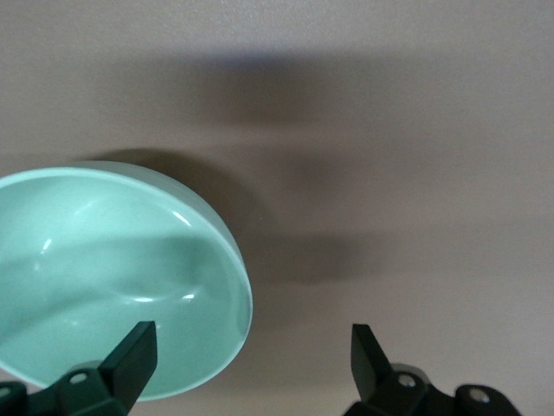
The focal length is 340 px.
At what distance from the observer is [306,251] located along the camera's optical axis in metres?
0.204

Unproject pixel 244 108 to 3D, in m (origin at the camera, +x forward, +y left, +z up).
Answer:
(0.164, 0.017, 0.049)

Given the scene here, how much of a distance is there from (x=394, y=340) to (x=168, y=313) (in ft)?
0.522

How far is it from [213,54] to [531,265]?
230 mm

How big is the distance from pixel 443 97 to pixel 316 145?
0.218 ft

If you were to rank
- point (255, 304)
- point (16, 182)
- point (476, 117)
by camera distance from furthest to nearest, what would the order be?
point (255, 304) > point (476, 117) > point (16, 182)

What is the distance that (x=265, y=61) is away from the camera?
0.155 meters

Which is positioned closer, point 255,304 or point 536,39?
point 536,39

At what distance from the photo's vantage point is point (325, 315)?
0.750 feet

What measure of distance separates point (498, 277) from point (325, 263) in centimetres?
11.6

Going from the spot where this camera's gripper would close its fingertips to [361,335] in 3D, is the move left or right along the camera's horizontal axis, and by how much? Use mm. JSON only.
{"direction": "right", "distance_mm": 44}

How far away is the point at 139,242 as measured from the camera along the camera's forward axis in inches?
7.36

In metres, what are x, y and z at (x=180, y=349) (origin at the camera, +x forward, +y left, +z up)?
(0.185, 0.055, -0.078)

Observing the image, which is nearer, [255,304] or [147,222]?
[147,222]

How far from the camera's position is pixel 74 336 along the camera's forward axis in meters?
0.183

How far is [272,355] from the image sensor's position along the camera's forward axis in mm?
246

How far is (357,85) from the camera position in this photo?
0.528ft

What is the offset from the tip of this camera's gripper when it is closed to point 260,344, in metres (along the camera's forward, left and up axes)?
(0.076, 0.003, -0.037)

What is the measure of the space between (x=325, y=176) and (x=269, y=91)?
2.09 inches

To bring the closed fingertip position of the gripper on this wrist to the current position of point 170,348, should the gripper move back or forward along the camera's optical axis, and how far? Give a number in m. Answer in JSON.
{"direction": "forward", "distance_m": 0.023}

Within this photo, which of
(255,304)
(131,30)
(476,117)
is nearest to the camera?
(131,30)

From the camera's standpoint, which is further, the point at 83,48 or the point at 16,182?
the point at 83,48

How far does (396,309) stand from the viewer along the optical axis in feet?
0.749

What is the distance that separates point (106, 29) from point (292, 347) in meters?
0.220

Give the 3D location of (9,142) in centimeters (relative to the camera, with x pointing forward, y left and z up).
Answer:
(16.8, 13.7, 3.4)

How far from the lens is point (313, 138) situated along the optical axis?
0.172 m

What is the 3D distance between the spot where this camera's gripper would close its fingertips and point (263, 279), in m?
0.051
